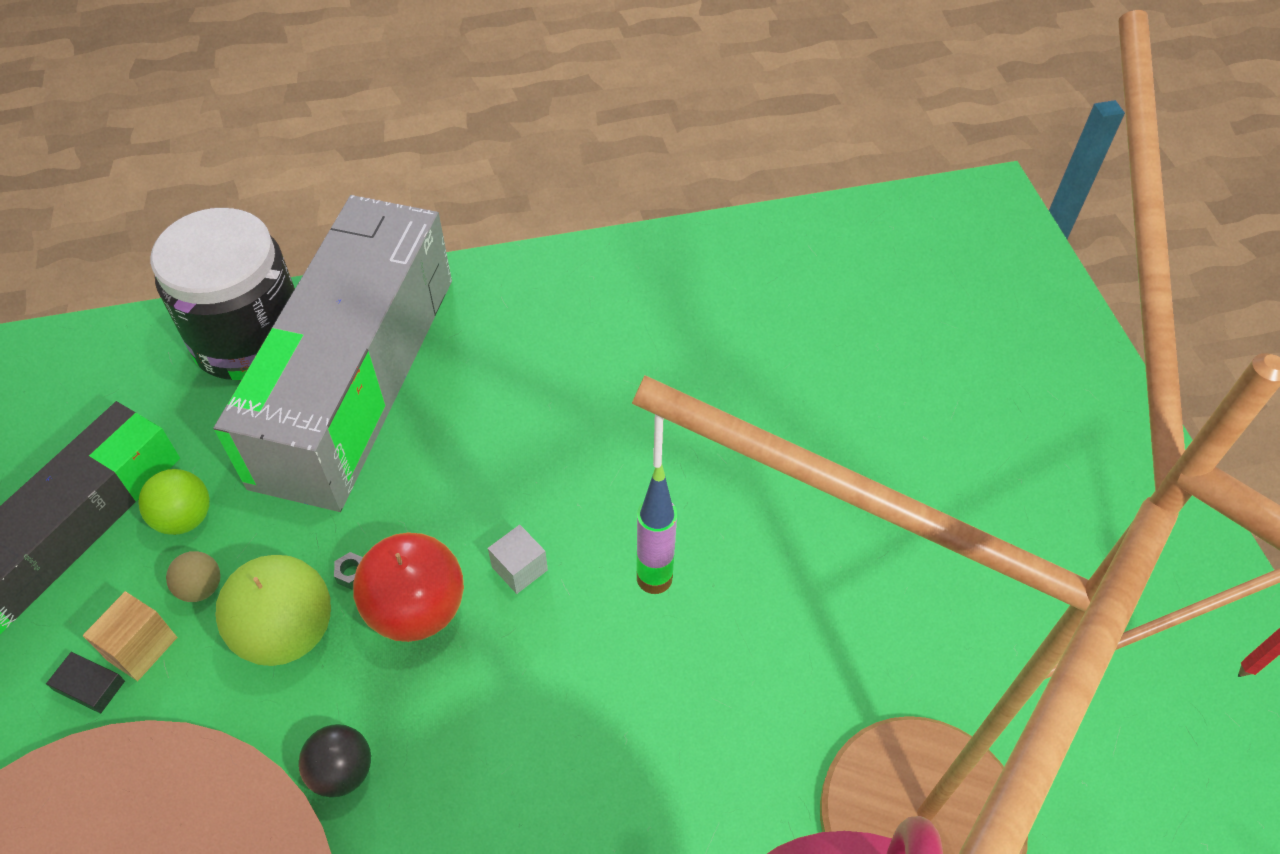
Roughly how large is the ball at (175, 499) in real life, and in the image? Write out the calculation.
Physical size ≈ 4.2 cm
Opposite edges: (150, 526), (198, 477)
Apparent size = √((198 − 150)² + (526 − 477)²) = 69 px
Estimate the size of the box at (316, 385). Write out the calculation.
Physical size ≈ 22.9 cm
Opposite edges: (265, 494), (404, 205)
Apparent size = √((404 − 265)² + (494 − 205)²) = 321 px
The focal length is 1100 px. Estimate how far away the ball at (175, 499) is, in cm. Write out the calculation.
Distance = focal length × physical size / apparent size = 1100 × 4.2 / 69 = 67.0 cm
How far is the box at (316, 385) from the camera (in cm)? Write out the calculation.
Distance = focal length × physical size / apparent size = 1100 × 22.9 / 321 = 78.5 cm
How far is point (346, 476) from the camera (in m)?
0.736
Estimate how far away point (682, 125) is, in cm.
222.9
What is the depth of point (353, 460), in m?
0.742
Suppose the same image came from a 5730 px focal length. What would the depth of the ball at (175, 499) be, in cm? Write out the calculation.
Distance = focal length × physical size / apparent size = 5730 × 4.2 / 69 = 348.8 cm
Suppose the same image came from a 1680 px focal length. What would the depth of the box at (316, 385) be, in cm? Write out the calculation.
Distance = focal length × physical size / apparent size = 1680 × 22.9 / 321 = 119.9 cm
